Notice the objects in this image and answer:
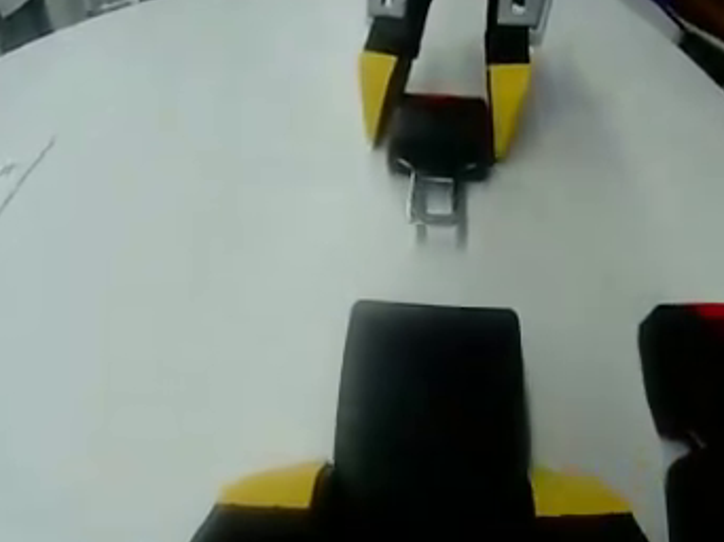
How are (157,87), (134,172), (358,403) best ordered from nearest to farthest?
(358,403) < (134,172) < (157,87)

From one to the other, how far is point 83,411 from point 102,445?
0.062 feet

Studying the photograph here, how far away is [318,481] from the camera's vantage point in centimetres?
9.8

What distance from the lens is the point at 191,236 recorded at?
205 millimetres

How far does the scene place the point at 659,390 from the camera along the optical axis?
118 millimetres

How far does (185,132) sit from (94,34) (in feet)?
1.533

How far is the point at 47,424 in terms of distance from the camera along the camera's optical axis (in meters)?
0.144

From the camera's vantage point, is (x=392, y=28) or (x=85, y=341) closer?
(x=85, y=341)

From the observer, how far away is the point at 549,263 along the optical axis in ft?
0.579

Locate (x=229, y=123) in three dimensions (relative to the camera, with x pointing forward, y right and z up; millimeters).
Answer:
(272, -88, 94)

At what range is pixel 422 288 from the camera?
17.4 centimetres

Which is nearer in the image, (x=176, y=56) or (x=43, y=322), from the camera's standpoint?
(x=43, y=322)

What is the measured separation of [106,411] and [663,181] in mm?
294

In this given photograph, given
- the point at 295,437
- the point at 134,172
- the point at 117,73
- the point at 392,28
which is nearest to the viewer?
the point at 295,437

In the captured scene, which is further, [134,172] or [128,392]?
[134,172]

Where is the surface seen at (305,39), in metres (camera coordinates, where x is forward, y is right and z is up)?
(0.364, -0.055, 0.207)

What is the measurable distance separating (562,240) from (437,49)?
22.2cm

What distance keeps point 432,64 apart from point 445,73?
17 mm

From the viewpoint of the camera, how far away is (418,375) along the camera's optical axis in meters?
0.112

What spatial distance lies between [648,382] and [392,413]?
9.1 cm

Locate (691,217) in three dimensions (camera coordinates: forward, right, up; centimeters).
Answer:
(18.8, 17.1, 2.8)

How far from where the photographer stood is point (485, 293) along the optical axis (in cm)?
17.0

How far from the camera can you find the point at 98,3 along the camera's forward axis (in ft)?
7.090
